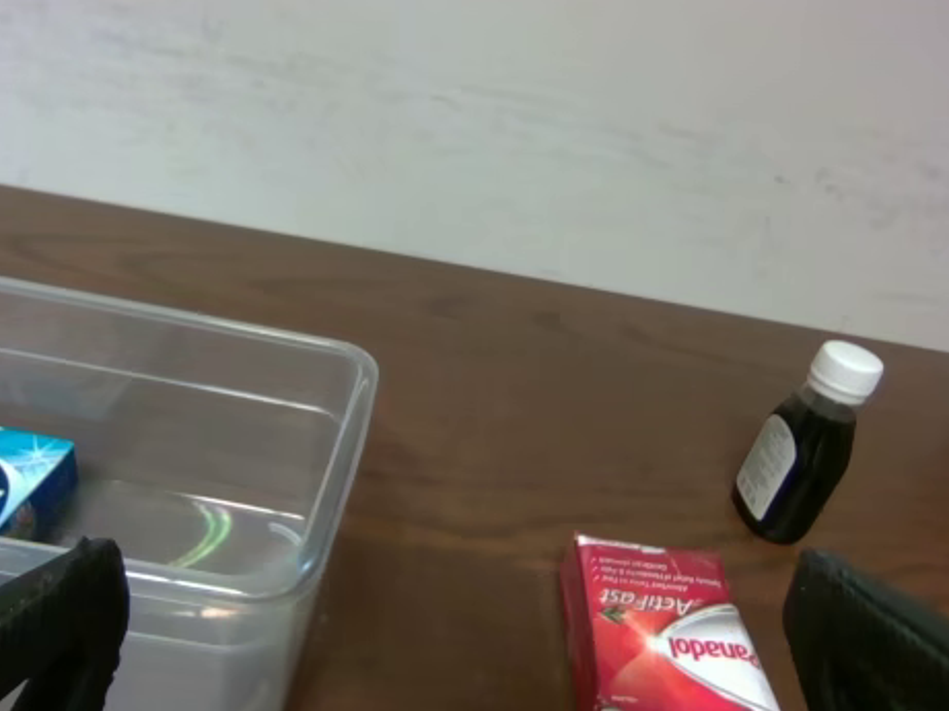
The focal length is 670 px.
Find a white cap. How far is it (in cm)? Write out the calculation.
Pixel: (847, 365)
Edge pixels: (831, 399), (857, 347)
Size in pixels = √((857 − 831)² + (399 − 347)²) = 58 px
Actual size ≈ 2.9 cm
Distance from the camera = focal length × actual size ÷ size in pixels = 670 × 2.9 ÷ 58 = 33.5 cm
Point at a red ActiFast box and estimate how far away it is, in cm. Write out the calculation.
Pixel: (663, 662)
Edge pixels: (569, 631), (746, 631)
Size in pixels = 746 − 569 = 177 px
Actual size ≈ 6.9 cm
Distance from the camera = focal length × actual size ÷ size in pixels = 670 × 6.9 ÷ 177 = 26.1 cm
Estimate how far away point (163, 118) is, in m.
0.555
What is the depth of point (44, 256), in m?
0.492
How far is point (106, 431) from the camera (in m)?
0.305
